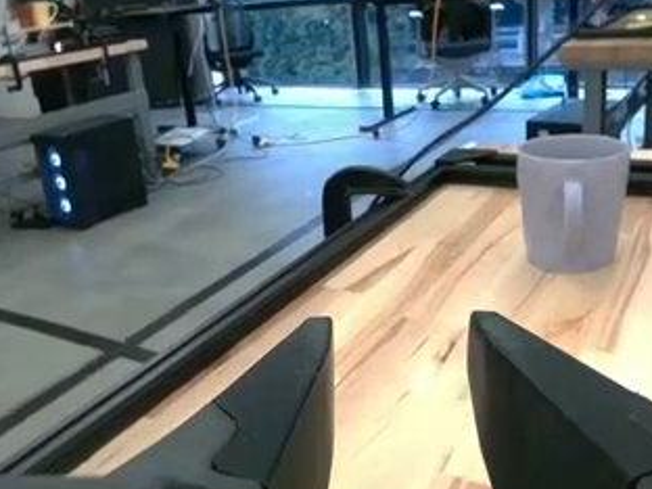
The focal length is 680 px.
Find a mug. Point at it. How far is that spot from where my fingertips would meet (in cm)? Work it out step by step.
Where the fingertips would meet: pixel (397, 344), depth: about 11.0 cm
Mug: pixel (571, 168), depth: about 53.6 cm
Ahead = object depth - fingertip depth = 53.6 - 11.0 = 42.6 cm
Right of the fingertips: about 17.8 cm
Down from the fingertips: about -6.5 cm
Total distance = sqrt(ahead^2 + right^2 + down^2) = sqrt(42.6^2 + 17.8^2 + (-6.5)^2) = 46.6 cm
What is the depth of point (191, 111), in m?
5.08
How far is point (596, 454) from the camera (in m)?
0.06
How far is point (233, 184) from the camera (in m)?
3.92
